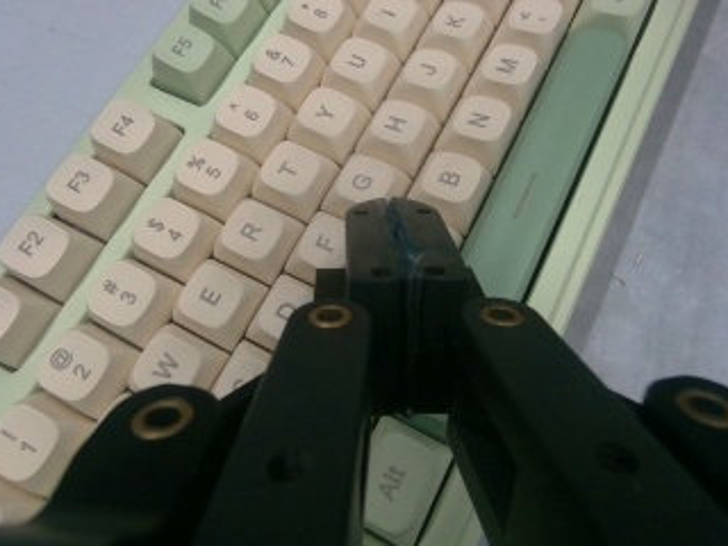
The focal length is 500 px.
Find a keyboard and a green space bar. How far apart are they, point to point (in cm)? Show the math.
Keyboard: at (296, 108), depth ≈ 13.6 cm
Green space bar: at (513, 226), depth ≈ 11.6 cm
Offset across the image ≈ 6.4 cm
Depth offset = 13.6 − 11.6 = 2.0 cm
Straight-line distance = √(offset across the image² + depth offset²) = √(6.4² + 2.0²) = 6.7 cm
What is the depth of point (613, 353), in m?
0.130
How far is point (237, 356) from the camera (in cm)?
11.2
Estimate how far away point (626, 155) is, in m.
0.128
